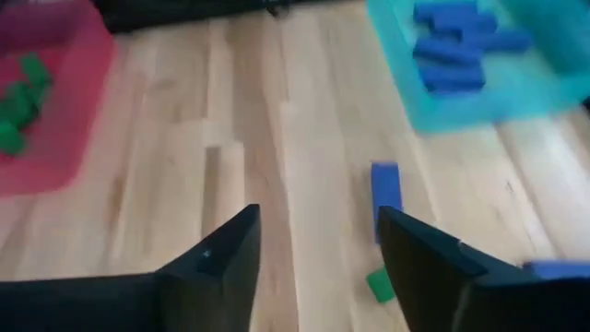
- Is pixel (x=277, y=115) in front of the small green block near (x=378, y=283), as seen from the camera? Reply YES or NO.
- NO
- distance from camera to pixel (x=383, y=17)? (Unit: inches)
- 13.8 in, roughly.
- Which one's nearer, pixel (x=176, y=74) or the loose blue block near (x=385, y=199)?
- Closer: the loose blue block near (x=385, y=199)
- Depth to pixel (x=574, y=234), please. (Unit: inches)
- Approximately 10.1 in.
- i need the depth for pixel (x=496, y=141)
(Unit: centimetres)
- Looks like 30.5 cm.
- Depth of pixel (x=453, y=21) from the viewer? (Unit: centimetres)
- Estimated at 36.6 cm.
